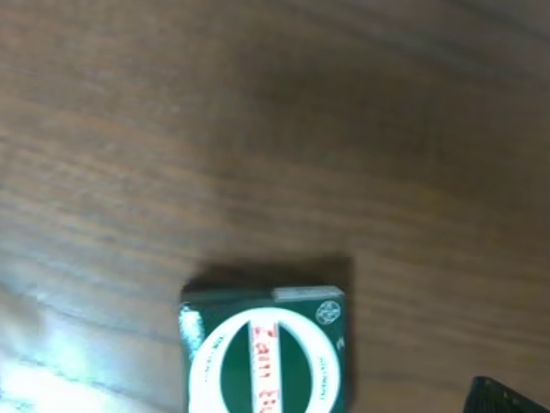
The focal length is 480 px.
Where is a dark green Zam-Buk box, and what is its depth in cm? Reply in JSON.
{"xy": [262, 336], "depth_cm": 18.1}
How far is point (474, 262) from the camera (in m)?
0.210
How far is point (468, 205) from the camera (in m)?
0.207
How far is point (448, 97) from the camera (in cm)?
20.3
